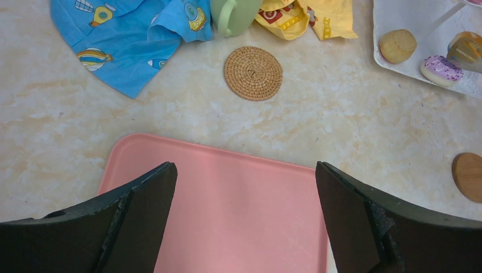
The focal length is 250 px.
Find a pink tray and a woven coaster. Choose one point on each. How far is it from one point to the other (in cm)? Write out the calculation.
Pink tray: at (227, 205), depth ≈ 33.2 cm
Woven coaster: at (253, 73), depth ≈ 39.9 cm
Gap across the image ≈ 19.9 cm
Depth gap = 39.9 - 33.2 = 6.7 cm
Total distance = √(gap across the image² + depth gap²) = √(19.9² + 6.7²) = 21.0 cm
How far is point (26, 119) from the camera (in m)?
0.31
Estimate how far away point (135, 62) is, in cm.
35.8
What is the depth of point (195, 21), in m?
0.36
